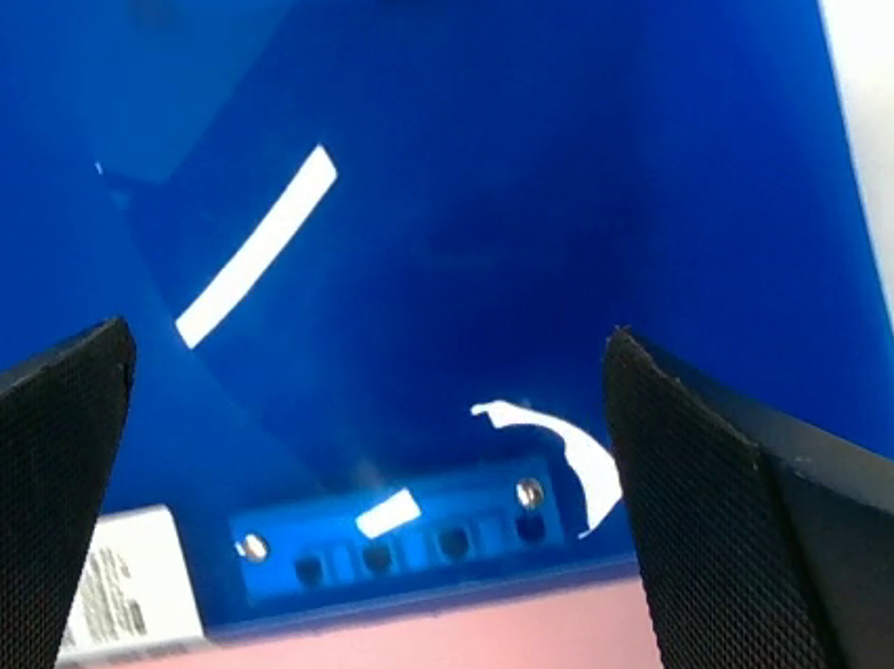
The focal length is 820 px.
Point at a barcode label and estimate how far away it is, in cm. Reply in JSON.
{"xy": [133, 607], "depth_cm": 26.0}
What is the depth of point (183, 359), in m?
0.261
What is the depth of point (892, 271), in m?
0.234
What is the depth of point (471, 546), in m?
0.250
